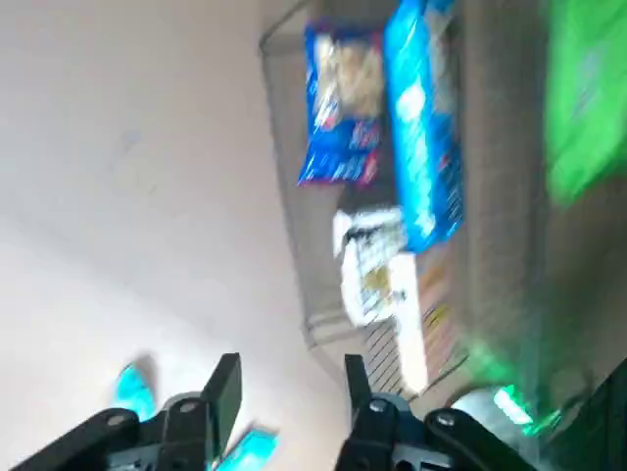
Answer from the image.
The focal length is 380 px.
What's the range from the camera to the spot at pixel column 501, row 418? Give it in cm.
61.9 centimetres
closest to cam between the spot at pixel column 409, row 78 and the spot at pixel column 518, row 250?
the spot at pixel column 409, row 78
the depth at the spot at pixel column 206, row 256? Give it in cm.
53.5 centimetres
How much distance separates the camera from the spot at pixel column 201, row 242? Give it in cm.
52.9 centimetres
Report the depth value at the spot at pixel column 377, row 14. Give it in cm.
48.0 centimetres
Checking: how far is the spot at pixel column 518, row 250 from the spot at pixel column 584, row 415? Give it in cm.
39.1 centimetres
